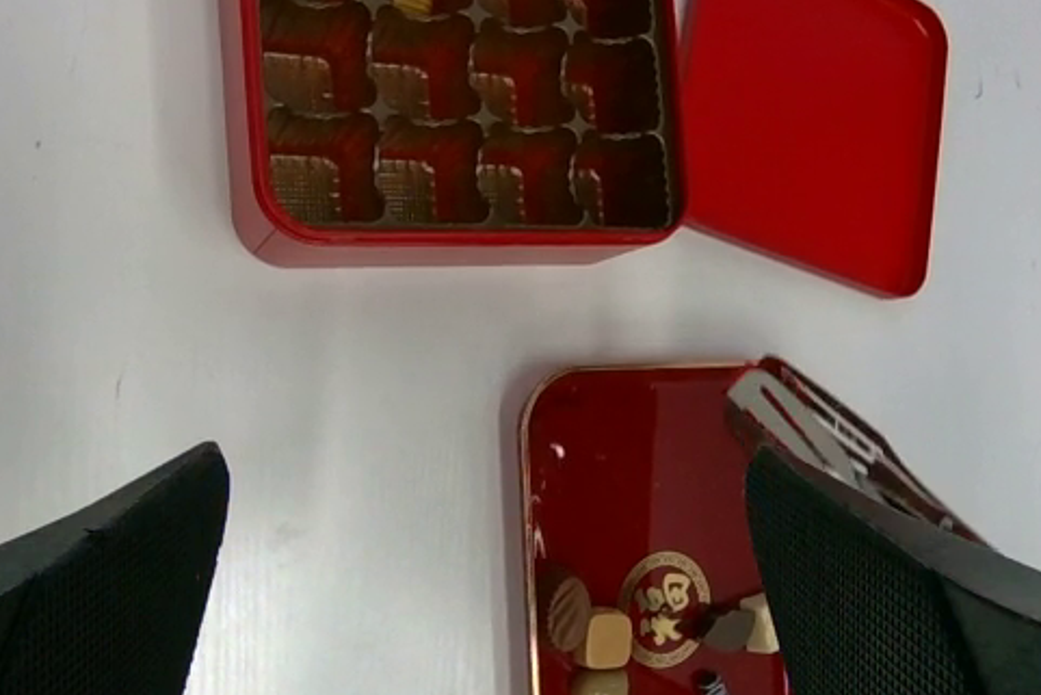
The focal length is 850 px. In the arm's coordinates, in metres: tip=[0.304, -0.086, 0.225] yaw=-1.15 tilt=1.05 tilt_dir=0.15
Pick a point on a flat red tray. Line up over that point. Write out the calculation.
Flat red tray: at (643, 468)
Spot straight below the gripper: (268, 467)
Gap right in the picture ≈ 0.177 m
Gap up in the picture ≈ -0.001 m
Picture right, in the arm's axes = (cos(yaw), sin(yaw)) = (cos(-1.15), sin(-1.15)) = (0.408, -0.913)
Picture up, in the arm's axes = (-sin(yaw), cos(yaw)) = (0.913, 0.408)
Move = gap right × picture right + gap up × picture up = 0.177 × (0.408, -0.913) + (-0.001) × (0.913, 0.408) = (0.071, -0.162) m
Goal = tip + move = (0.304, -0.086) + (0.071, -0.162) = (0.375, -0.248) m
Length of the move = √(0.071² + (-0.162)²) = 0.177 m
Lined up already (within 0.02 m)? 0.177 ≥ 0.02, so no
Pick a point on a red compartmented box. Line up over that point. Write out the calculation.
Red compartmented box: at (459, 245)
Spot straight below the gripper: (268, 467)
Gap right in the picture ≈ 0.060 m
Gap up in the picture ≈ 0.084 m
Picture right, in the arm's axes = (cos(yaw), sin(yaw)) = (cos(-1.15), sin(-1.15)) = (0.408, -0.913)
Picture up, in the arm's axes = (-sin(yaw), cos(yaw)) = (0.913, 0.408)
Move = gap right × picture right + gap up × picture up = 0.060 × (0.408, -0.913) + 0.084 × (0.913, 0.408) = (0.101, -0.021) m
Goal = tip + move = (0.304, -0.086) + (0.101, -0.021) = (0.405, -0.107) m
Length of the move = √(0.101² + (-0.021)²) = 0.103 m
Lined up already (within 0.02 m)? 0.103 ≥ 0.02, so no
